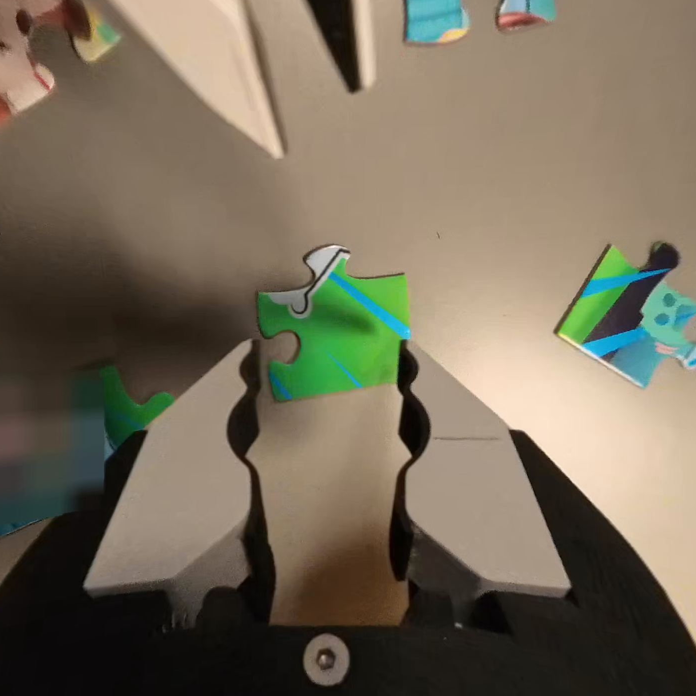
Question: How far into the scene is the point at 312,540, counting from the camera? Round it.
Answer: Approx. 0.18 m.

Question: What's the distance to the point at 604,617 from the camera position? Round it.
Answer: Approx. 0.06 m.

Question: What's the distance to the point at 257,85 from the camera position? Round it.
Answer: Approx. 0.08 m.

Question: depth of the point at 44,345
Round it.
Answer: Approx. 0.14 m.

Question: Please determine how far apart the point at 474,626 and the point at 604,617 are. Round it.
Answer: Approx. 0.02 m.

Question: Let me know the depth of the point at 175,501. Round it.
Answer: Approx. 0.07 m.

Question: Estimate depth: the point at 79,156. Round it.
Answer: Approx. 0.14 m.

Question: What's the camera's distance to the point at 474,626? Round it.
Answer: Approx. 0.06 m.

